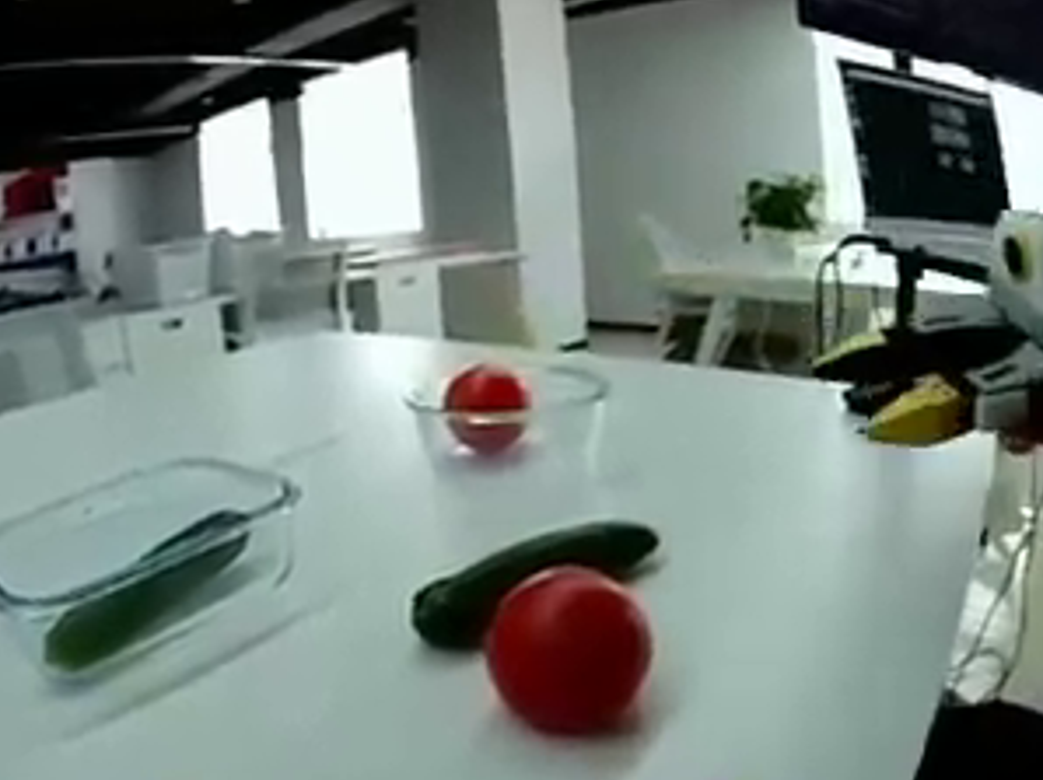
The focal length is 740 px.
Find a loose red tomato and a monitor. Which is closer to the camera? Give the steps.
Loose red tomato: pixel (568, 648), depth ≈ 28.2 cm
Monitor: pixel (922, 155), depth ≈ 81.3 cm
Compare the depths: 28.2 < 81.3
Closer to the camera: loose red tomato
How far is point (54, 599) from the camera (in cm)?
31.2
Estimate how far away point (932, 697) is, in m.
0.269
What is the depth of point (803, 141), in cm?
394.1
